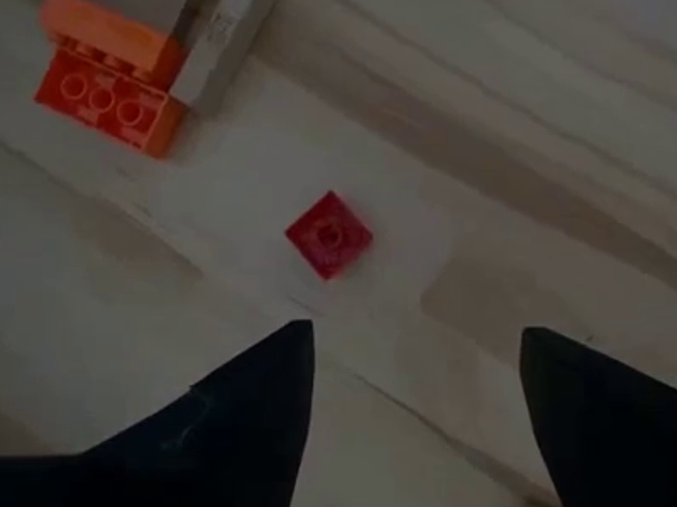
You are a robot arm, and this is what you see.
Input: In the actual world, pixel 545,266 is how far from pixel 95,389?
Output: 24.7cm.
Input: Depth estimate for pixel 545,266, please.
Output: 27.7cm.
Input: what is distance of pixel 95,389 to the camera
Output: 30.1cm.
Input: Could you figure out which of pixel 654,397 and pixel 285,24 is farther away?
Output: Pixel 285,24.
